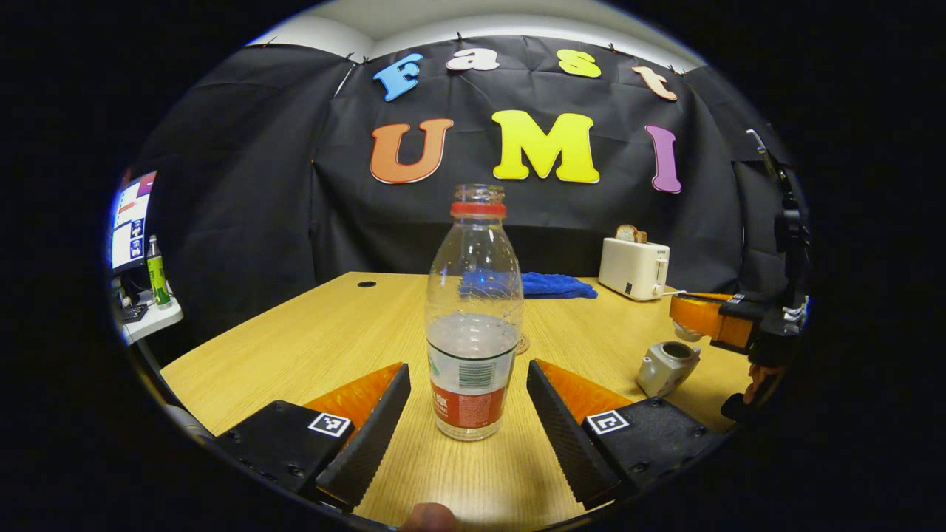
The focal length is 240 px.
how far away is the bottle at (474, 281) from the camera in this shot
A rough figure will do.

11 centimetres

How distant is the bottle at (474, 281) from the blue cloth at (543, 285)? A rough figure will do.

45 centimetres

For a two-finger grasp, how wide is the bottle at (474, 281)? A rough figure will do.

5 centimetres

